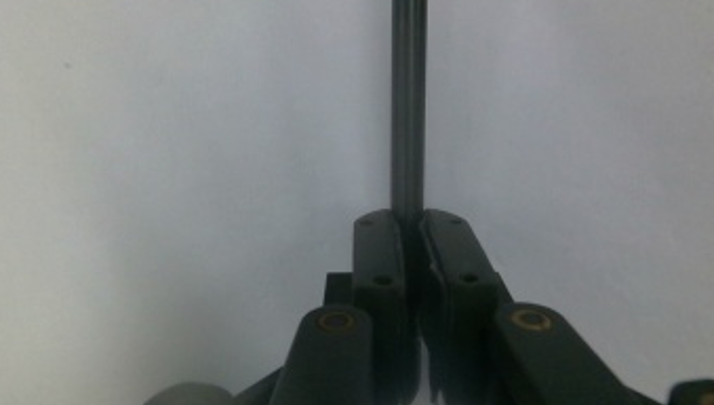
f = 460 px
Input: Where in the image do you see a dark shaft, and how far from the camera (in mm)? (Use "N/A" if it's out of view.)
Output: (407, 85), 99 mm
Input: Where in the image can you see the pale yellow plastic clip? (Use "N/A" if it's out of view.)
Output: N/A
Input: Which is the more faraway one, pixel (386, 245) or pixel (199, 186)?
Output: I think pixel (199, 186).
